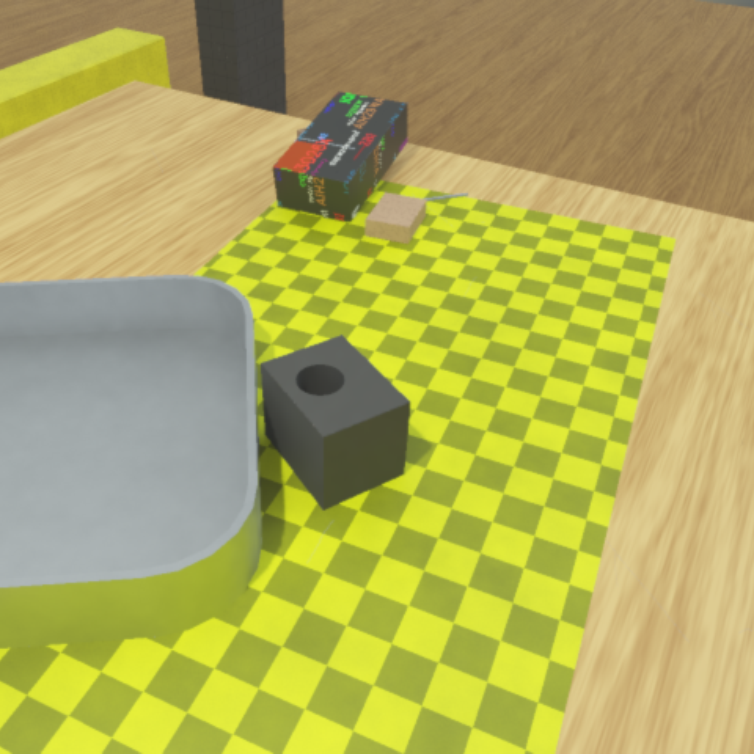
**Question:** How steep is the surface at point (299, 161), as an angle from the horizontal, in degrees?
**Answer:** 10

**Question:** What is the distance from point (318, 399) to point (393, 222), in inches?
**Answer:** 12.0

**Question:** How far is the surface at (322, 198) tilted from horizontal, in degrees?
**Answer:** 80

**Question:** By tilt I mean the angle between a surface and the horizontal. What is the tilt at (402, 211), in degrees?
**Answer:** 0

